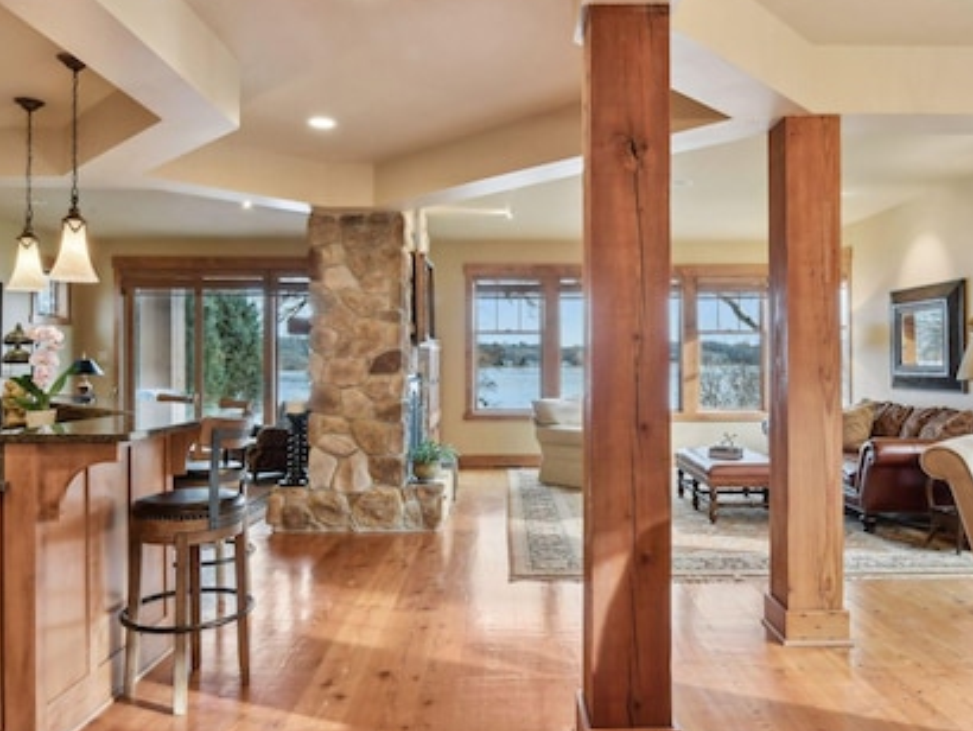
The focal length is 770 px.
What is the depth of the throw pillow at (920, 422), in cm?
588.5
